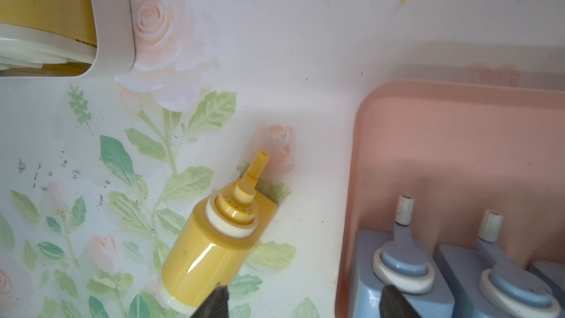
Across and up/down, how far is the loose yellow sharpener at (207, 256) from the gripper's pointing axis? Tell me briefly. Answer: Go 0.059 m to the left and 0.029 m down.
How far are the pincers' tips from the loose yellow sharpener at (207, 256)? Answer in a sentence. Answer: The fingertips are 0.080 m from the loose yellow sharpener at (207, 256).
